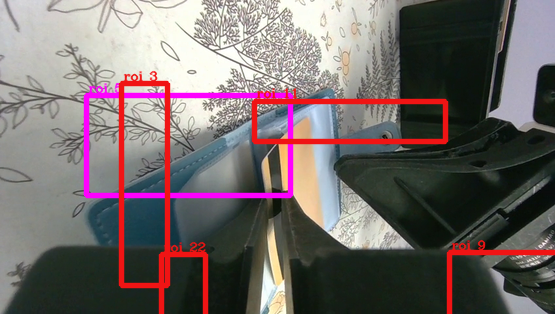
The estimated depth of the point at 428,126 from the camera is 287 millimeters.
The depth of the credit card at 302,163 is 166 millimeters.
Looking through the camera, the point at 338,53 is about 193 millimeters away.
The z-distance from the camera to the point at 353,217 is 258 millimeters.
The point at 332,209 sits 206 millimeters from the camera.
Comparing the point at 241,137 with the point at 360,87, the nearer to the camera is the point at 241,137.
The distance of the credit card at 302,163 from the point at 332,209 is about 59 millimeters.
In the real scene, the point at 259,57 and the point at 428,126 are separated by 221 millimeters, point to point.
